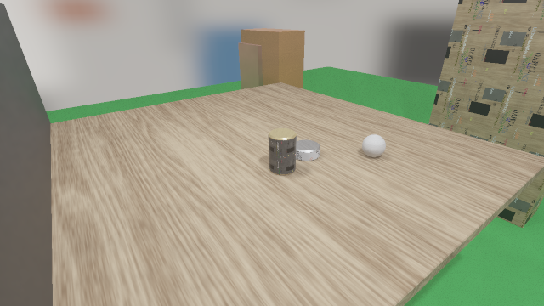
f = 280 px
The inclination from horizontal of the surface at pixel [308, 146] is 1 degree.
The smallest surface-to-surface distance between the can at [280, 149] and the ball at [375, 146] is 213 millimeters.
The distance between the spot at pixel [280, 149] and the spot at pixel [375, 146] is 285 millimeters.
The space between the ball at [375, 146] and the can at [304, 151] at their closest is 123 millimeters.
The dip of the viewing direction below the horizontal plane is 27 degrees.
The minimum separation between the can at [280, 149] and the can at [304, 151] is 32 millimeters.
